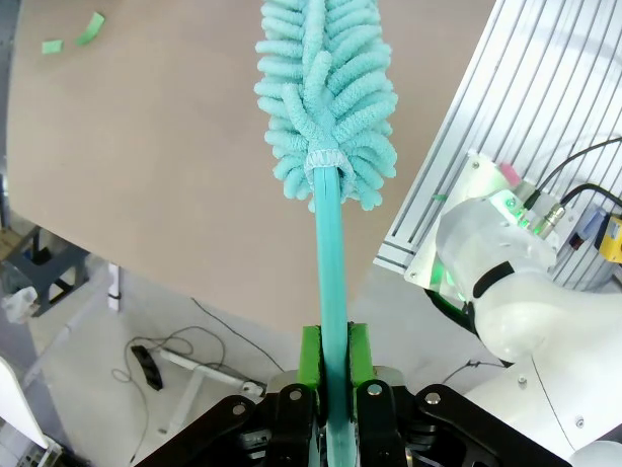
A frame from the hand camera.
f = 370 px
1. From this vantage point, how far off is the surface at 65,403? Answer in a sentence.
From the look of it, the surface at 65,403 is 251.2 centimetres from the camera.
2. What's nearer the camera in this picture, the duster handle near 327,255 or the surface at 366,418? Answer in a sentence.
Between the duster handle near 327,255 and the surface at 366,418, the one closer to the camera is the surface at 366,418.
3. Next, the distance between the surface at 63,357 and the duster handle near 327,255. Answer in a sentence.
Measured point to point, the surface at 63,357 and the duster handle near 327,255 are 285.8 centimetres apart.
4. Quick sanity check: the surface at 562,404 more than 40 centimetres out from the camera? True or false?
False
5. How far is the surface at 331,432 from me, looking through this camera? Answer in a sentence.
Relative to the camera, the surface at 331,432 sits at a depth of 12.3 centimetres.
